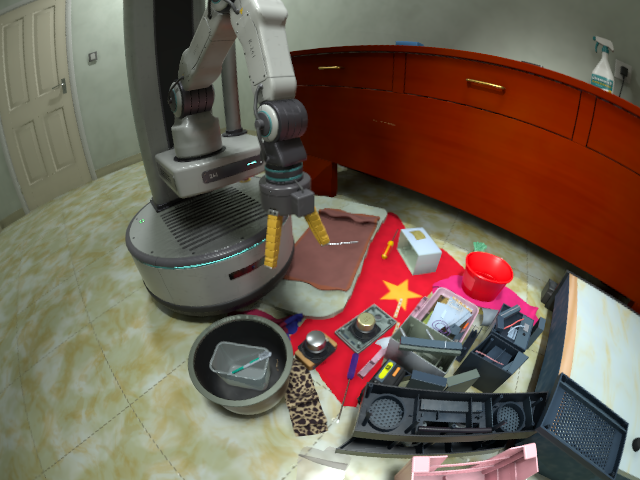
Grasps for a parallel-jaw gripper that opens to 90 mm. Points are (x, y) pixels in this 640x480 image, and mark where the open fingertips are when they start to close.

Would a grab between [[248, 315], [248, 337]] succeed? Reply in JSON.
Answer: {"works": true}

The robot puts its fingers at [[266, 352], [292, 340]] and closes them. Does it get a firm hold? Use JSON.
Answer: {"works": true}

